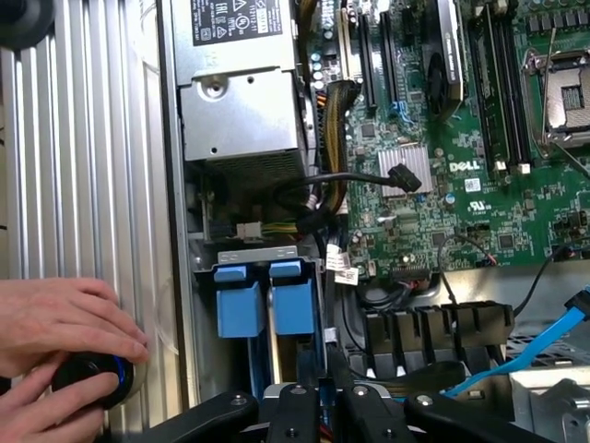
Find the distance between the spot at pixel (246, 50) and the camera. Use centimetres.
19.8
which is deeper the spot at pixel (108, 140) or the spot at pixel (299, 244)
spot at pixel (108, 140)
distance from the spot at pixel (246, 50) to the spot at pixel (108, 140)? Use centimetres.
25.7
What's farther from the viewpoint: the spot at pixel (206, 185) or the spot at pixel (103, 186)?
spot at pixel (103, 186)
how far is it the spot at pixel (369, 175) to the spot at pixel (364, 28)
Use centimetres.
17.3
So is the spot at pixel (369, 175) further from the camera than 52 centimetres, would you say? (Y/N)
N
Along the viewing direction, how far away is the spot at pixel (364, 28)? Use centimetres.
33.8
